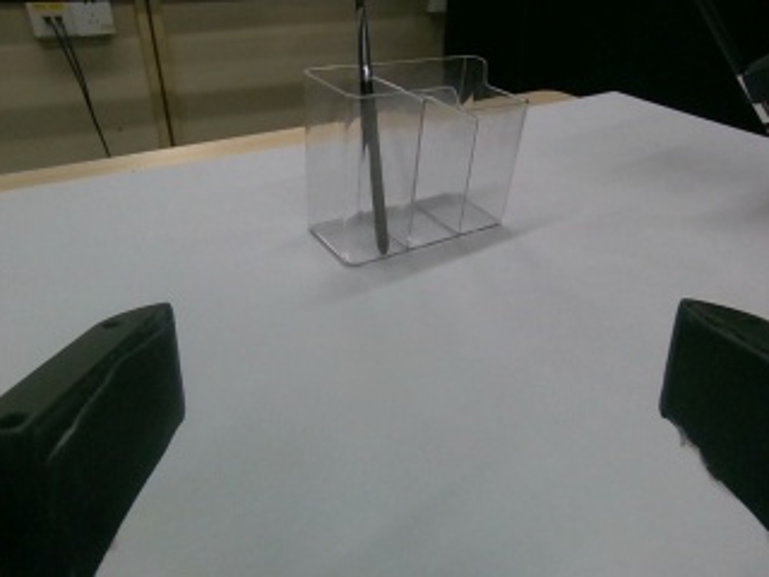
Operator: How far from the pen @ 368,106 is the holder @ 450,119, in centimeters? Round it. Spell it out.
Robot: six centimetres
Operator: Width of the holder please. I need it in centimeters. Round it. Spell it out.
Robot: thirteen centimetres
